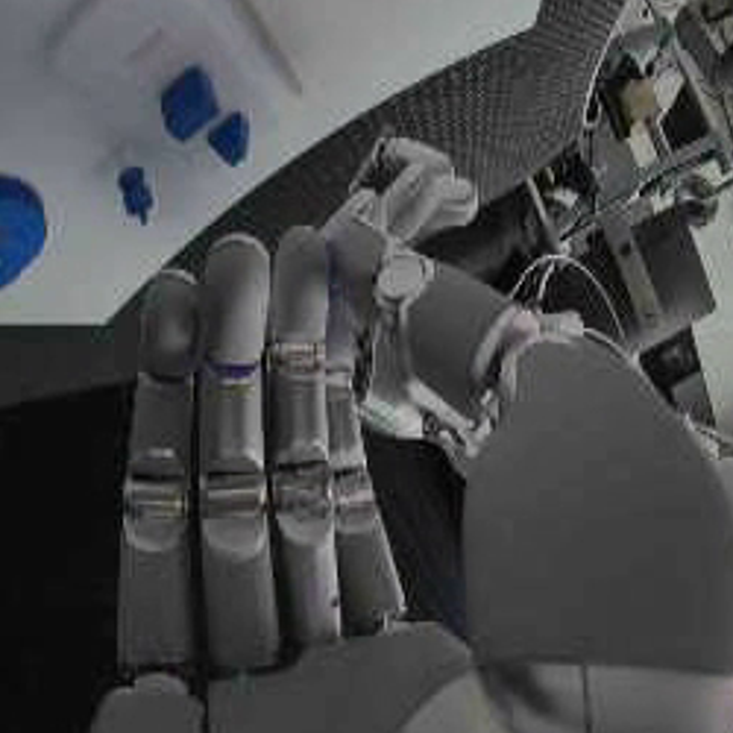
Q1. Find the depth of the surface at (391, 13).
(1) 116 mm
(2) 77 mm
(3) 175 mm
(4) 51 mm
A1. 3

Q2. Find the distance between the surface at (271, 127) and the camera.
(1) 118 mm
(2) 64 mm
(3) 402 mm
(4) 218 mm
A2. 4

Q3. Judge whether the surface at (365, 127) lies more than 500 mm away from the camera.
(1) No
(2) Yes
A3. 1

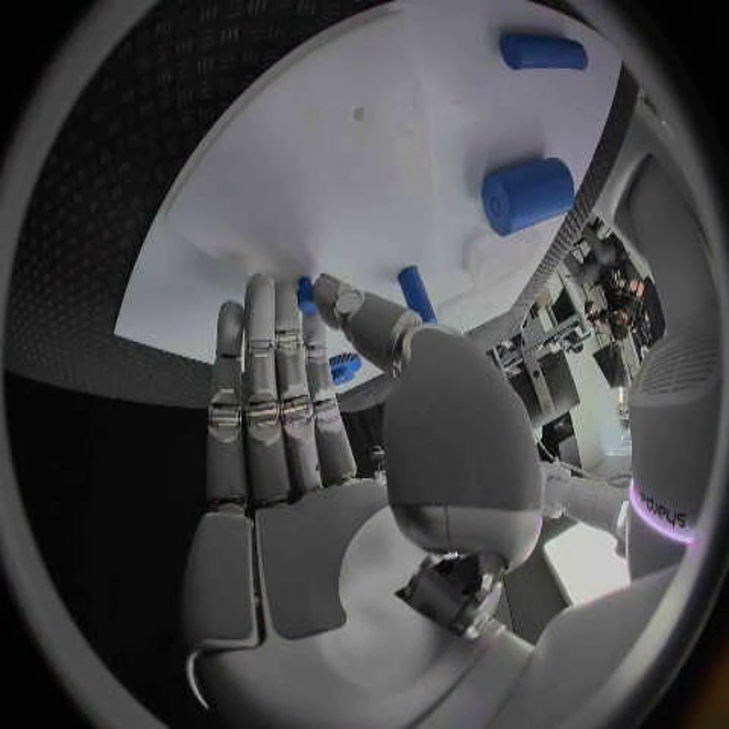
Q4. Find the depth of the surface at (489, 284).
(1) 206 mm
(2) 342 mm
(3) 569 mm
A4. 1

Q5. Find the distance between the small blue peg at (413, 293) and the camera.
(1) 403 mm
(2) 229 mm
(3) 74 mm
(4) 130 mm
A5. 4

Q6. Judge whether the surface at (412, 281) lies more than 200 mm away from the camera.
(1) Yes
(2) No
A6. 2

